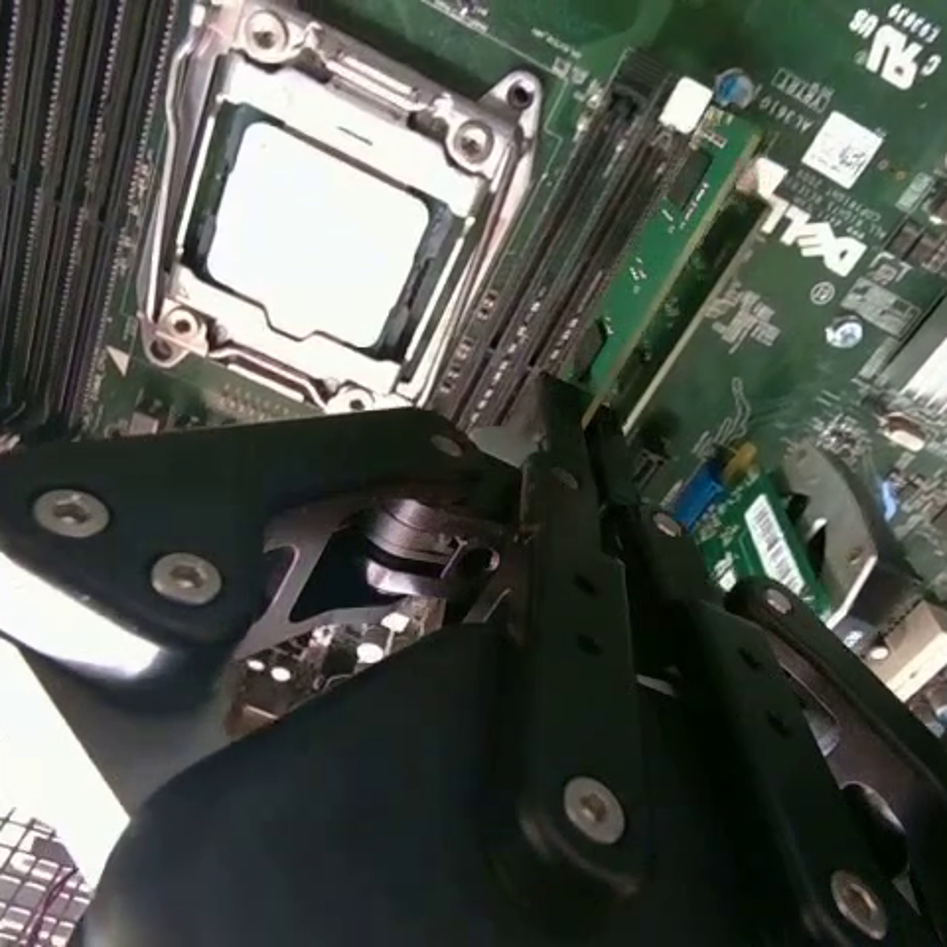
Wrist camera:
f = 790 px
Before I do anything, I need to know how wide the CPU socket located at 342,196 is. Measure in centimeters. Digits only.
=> 7.6
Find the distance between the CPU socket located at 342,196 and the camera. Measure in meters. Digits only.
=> 0.172
